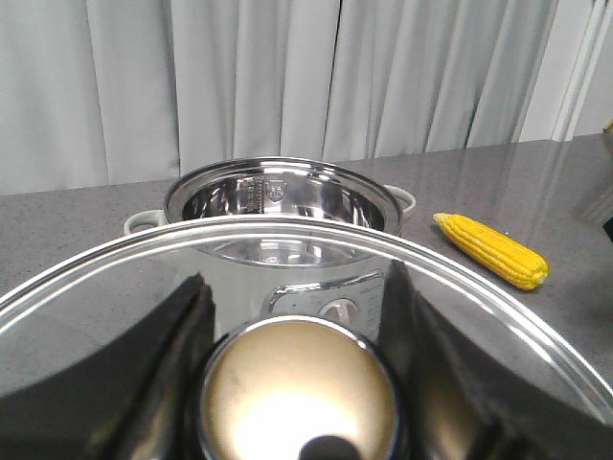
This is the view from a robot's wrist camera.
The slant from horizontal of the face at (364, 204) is 67 deg.
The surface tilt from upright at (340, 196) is 16 deg.
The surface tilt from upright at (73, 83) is 3 deg.
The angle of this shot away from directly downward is 61 deg.
